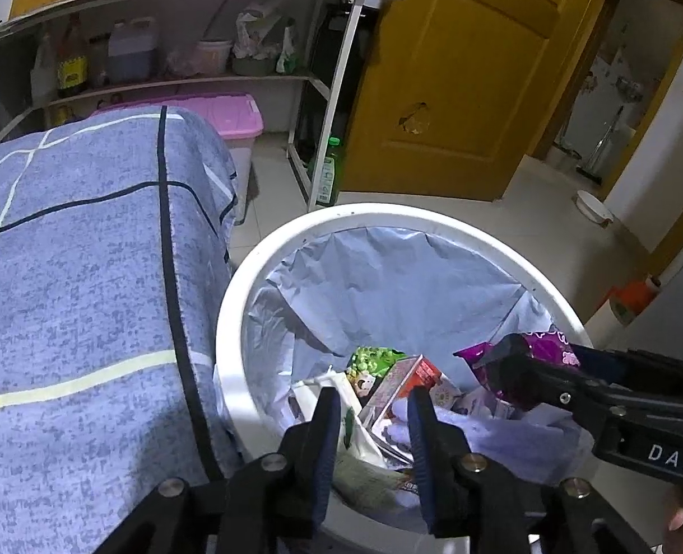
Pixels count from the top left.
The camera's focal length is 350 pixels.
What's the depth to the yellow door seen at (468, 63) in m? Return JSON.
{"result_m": 0.955}
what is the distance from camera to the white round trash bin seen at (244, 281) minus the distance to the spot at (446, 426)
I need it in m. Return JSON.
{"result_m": 0.091}
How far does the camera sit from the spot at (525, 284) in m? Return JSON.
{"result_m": 0.246}
